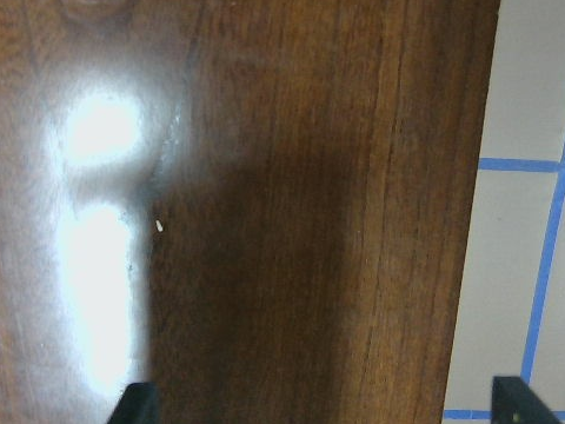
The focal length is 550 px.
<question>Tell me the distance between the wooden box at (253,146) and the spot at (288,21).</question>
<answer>2.0 inches.</answer>
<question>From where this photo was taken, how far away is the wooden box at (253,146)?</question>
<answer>8.6 inches.</answer>
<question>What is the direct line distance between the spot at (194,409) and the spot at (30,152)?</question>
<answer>5.3 inches.</answer>
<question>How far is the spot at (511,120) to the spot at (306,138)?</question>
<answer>11.1 inches.</answer>
